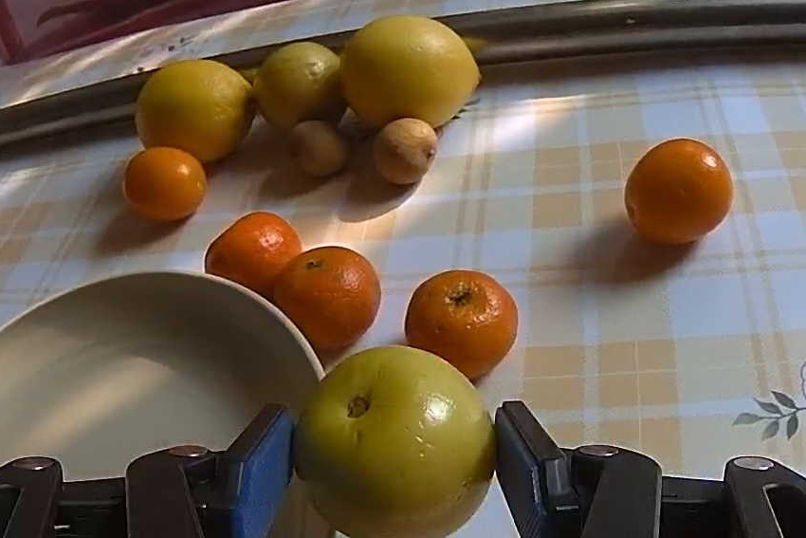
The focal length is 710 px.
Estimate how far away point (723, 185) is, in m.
0.224
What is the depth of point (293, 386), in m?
0.220
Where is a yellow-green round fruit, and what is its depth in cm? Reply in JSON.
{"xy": [392, 435], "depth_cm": 12.3}
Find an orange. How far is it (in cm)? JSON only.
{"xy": [461, 315], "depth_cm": 21.6}
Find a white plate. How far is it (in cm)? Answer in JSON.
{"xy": [129, 366], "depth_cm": 26.4}
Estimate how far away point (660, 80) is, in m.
0.313
